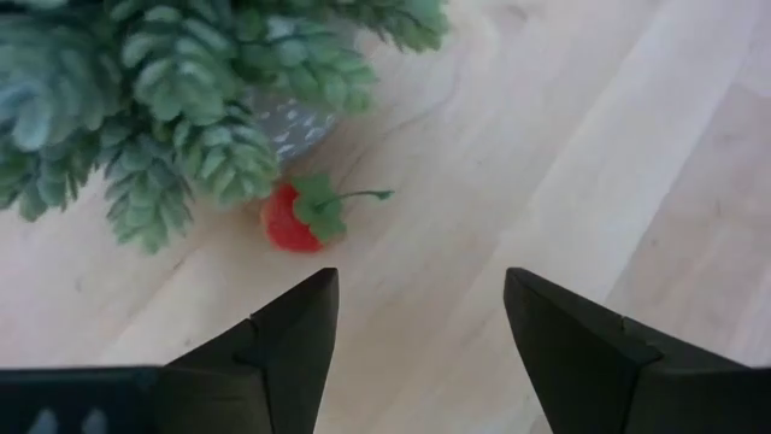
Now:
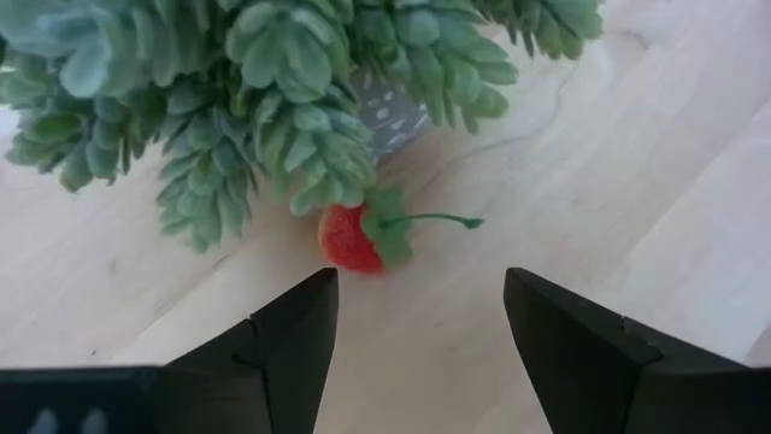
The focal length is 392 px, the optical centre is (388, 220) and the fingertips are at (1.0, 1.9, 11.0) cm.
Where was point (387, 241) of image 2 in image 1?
[321, 222]
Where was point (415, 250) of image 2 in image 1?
[348, 227]
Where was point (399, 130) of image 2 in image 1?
[312, 126]
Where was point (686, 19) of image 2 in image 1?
out of view
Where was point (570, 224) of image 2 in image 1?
[477, 183]
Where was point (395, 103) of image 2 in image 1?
[300, 105]
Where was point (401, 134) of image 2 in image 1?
[315, 128]
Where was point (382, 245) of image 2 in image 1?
[317, 226]
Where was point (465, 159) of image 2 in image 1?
[383, 138]
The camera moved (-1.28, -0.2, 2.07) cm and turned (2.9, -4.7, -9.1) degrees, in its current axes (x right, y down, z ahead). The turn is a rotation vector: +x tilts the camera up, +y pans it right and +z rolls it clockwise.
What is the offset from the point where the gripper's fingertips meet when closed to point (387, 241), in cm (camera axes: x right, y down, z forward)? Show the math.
In image 1: (321, 222)
Lens distortion: small
With the camera's turn undone = (321, 222) rotated by (-2.9, 4.7, 9.1) degrees = (352, 234)
Parallax in x = 352 - 387 = -35 px
Pixels from centre = 352 - 388 = -36 px
Depth = (focal length · move right - pixels from centre · move ahead) / parallax = (392 · (-1.28) - (-36) · 2.07) / (-35) = (-501.76 - (-74.52)) / (-35) = -427.24 / (-35) = 12.2 cm
Right of the camera = (x - centre x) · depth / focal length = (387 - 388) · 12.2 / 392 = 0.0 cm
Down from the camera = (y - centre y) · depth / focal length = (241 - 220) · 12.2 / 392 = 0.7 cm
Offset = (right, down, depth) - fingertips = (0.0, 0.7, 12.2) - (1.0, 1.9, 11.0) = (-1.0, -1.2, 1.2) cm
Is that point where the fingertips would close? no
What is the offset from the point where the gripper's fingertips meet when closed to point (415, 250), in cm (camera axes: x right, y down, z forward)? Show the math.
In image 1: (348, 227)
Lens distortion: small
With the camera's turn undone = (348, 227) rotated by (-2.9, 4.7, 9.1) degrees = (378, 243)
Parallax in x = 378 - 415 = -37 px
Pixels from centre = 378 - 388 = -10 px
Depth = (focal length · move right - pixels from centre · move ahead) / parallax = (392 · (-1.28) - (-10) · 2.07) / (-37) = (-501.76 - (-20.7)) / (-37) = -481.06 / (-37) = 13.0 cm
Right of the camera = (x - centre x) · depth / focal length = (415 - 388) · 13.0 / 392 = 0.9 cm
Down from the camera = (y - centre y) · depth / focal length = (250 - 220) · 13.0 / 392 = 1.0 cm
Offset = (right, down, depth) - fingertips = (0.9, 1.0, 13.0) - (1.0, 1.9, 11.0) = (-0.1, -0.9, 2.0) cm
Is that point where the fingertips would close? no
